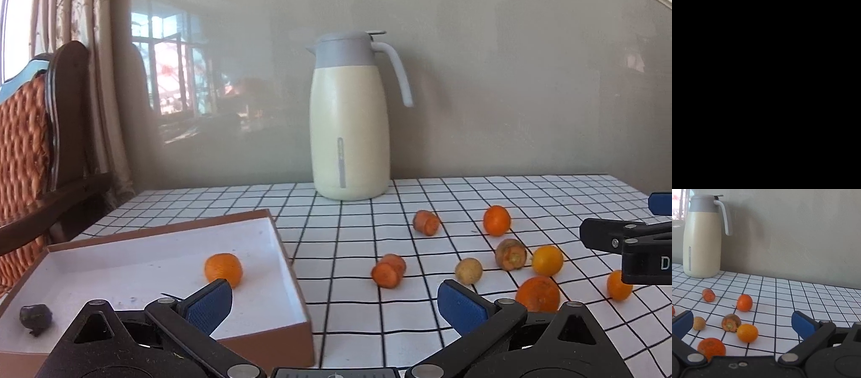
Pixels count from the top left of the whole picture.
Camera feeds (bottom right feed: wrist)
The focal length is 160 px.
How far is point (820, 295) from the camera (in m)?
0.474
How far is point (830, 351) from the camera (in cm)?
5.7
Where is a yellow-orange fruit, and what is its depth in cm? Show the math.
Position in the image: (747, 333)
Endpoints: (738, 327), (756, 339)
Apparent span = √((756 - 738)² + (339 - 327)²) = 22 px
True span ≈ 3.7 cm
Depth = focal length · true span / apparent span = 160 · 3.7 / 22 = 26.9 cm
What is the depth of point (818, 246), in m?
0.553
